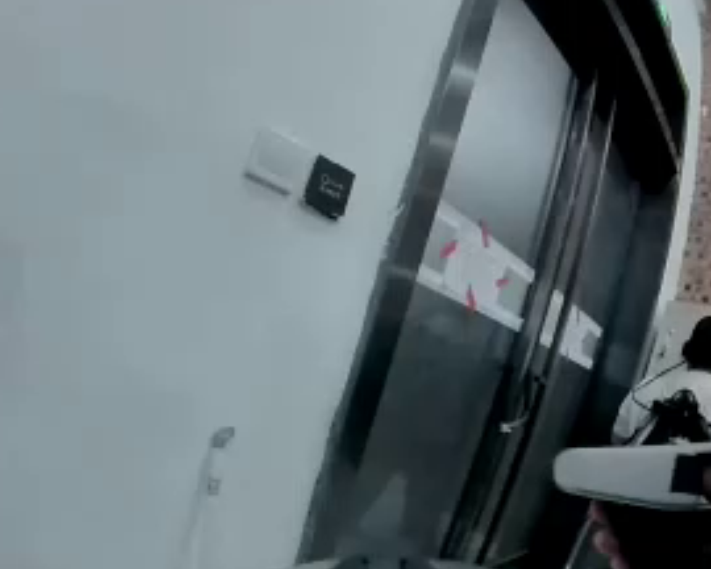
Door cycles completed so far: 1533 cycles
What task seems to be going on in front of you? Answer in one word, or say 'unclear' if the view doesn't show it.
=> Unclear
Quick sanity check: the wall plate @ x=298, y=177 more than 62 in out from the camera?
=> no
How far from the camera would you say the spot at x=356, y=225 is? A rough figure will do. Use a full sentence.
=> The spot at x=356, y=225 has a depth from the camera of 30 in.
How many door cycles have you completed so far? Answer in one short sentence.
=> I have completed 1533 door cycles so far.
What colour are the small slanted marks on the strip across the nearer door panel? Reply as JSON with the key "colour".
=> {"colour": "red"}
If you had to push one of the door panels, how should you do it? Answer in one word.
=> Gently
